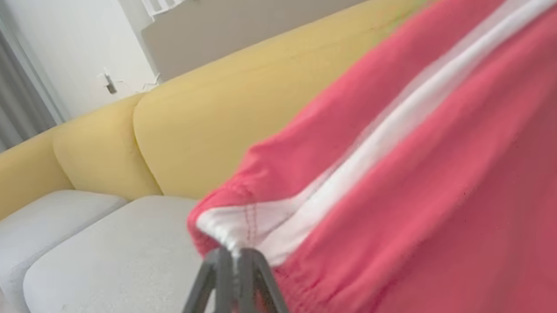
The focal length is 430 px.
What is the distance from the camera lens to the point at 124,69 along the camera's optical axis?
2001mm

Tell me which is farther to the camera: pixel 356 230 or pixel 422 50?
pixel 422 50

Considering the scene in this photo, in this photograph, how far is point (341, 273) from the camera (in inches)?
4.51

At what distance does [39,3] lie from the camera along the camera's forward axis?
232.1cm

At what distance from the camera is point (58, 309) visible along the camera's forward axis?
902 millimetres

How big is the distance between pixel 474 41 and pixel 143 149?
1486mm

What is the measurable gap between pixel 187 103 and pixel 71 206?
0.958 metres

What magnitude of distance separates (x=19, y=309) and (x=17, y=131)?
209.5 centimetres

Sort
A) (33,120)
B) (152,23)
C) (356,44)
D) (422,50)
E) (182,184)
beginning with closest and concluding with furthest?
(422,50) → (356,44) → (182,184) → (152,23) → (33,120)

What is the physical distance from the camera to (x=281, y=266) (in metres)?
0.110

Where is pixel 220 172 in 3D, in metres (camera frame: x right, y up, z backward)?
(-0.163, -0.045, -1.207)

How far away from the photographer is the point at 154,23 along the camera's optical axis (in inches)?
66.67

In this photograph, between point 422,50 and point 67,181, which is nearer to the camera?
point 422,50

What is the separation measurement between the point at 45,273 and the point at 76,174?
1214 mm

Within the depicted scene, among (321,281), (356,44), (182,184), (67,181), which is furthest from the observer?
(67,181)

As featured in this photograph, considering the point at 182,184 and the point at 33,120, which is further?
the point at 33,120

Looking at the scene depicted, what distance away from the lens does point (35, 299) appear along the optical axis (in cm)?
107.3

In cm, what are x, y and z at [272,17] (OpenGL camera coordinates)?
(-2.1, 38.1, -126.6)

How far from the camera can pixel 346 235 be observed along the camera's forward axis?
0.117 metres

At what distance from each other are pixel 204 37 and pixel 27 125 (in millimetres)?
2332

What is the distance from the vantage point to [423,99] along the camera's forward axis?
0.468 ft

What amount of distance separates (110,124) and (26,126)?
195.4 cm

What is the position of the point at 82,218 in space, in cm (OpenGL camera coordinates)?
(-75.1, -23.4, -156.8)
